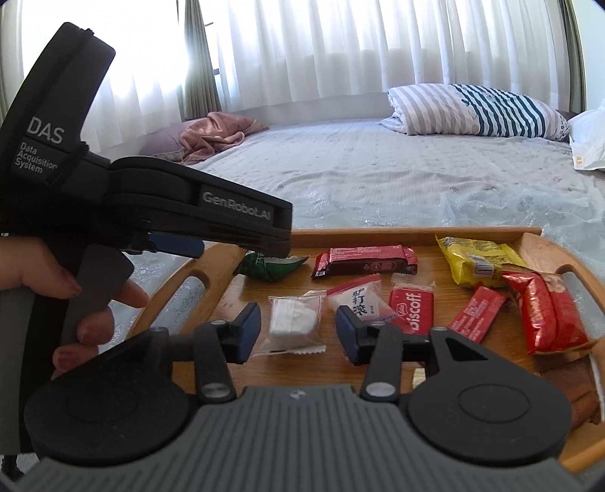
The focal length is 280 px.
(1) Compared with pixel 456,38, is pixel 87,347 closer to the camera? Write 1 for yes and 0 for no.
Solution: 1
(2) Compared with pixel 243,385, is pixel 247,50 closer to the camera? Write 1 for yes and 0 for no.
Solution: 0
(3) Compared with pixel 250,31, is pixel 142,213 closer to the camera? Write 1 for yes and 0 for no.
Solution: 1
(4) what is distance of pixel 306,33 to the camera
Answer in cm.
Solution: 124.3 centimeters
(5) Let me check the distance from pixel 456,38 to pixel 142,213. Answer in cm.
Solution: 167.0 centimeters
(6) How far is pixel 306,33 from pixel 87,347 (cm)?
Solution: 165.5 centimeters
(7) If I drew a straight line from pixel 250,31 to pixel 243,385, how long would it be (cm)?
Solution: 173.8 centimeters
